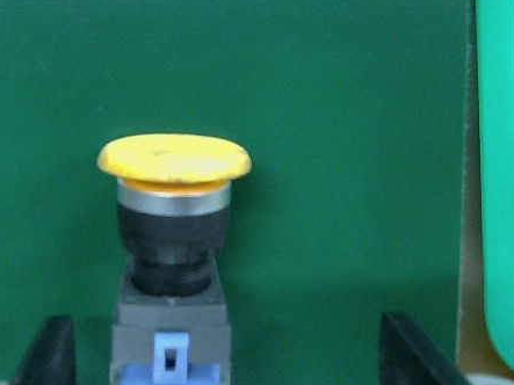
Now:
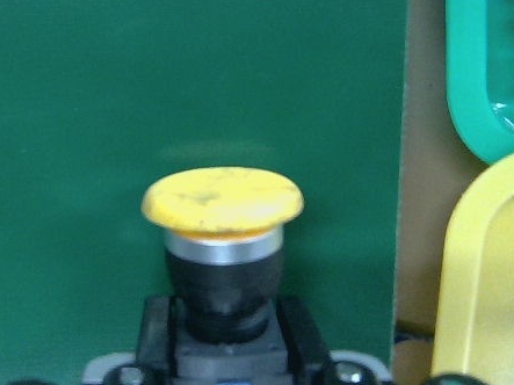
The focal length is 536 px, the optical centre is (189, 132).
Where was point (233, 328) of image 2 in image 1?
moved
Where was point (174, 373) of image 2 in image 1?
on the gripper
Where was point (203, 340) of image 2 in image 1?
moved
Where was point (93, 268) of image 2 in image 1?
out of view
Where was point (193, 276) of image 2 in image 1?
moved
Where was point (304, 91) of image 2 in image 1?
[367, 364]
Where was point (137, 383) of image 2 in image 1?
on the gripper
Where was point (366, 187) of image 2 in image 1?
out of view
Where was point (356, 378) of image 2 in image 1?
on the gripper
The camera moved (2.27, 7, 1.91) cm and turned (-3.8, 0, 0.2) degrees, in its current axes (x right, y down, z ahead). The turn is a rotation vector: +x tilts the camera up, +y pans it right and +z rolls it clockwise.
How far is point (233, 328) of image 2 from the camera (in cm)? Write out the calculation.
In image 1: it moved, so can't triangulate
Depth ≈ 12.9 cm
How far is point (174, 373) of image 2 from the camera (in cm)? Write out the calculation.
In image 1: it moves with the camera, so can't triangulate
Depth ≈ 12.5 cm
